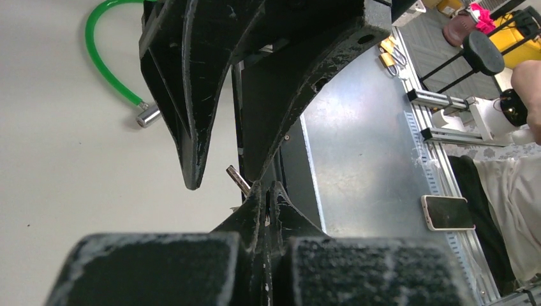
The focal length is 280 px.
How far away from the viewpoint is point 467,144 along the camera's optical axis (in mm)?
804

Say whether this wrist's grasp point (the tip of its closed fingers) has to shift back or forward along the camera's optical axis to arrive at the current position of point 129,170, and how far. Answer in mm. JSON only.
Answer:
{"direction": "forward", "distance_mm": 231}

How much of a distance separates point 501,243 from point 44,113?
112.1cm

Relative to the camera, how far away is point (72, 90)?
0.38 metres

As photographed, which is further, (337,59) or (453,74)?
(453,74)

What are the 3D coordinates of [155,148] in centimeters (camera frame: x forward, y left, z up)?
(40.7, 17.3, 0.7)

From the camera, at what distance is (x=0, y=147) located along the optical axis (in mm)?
326

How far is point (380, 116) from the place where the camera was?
2.225 ft

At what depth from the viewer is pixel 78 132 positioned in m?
0.37

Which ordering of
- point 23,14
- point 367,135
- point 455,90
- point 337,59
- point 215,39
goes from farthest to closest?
1. point 455,90
2. point 367,135
3. point 23,14
4. point 337,59
5. point 215,39

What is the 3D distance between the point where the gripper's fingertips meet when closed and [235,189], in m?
0.30

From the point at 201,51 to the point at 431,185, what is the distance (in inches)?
27.97

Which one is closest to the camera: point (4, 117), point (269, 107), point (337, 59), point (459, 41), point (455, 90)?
point (337, 59)

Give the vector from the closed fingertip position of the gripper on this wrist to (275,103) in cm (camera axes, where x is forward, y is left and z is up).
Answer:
(0.9, -0.4, 4.6)

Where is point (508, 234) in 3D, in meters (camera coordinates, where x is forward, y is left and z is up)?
(0.805, -0.699, -0.241)

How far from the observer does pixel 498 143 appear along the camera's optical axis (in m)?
0.84

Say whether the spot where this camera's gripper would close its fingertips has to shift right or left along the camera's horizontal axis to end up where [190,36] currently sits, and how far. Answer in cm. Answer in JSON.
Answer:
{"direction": "left", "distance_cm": 2.6}

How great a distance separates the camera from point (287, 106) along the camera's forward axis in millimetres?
149

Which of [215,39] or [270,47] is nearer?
[215,39]

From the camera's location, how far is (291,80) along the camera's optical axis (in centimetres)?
14.5

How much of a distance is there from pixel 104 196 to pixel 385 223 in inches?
19.50

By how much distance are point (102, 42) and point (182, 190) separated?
269mm

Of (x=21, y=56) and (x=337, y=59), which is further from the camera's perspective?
(x=21, y=56)

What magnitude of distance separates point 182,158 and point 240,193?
0.29 m

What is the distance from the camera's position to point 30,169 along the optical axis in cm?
33.0

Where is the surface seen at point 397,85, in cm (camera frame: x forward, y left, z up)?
(76.7, -35.2, 19.3)

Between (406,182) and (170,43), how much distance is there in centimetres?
62.7
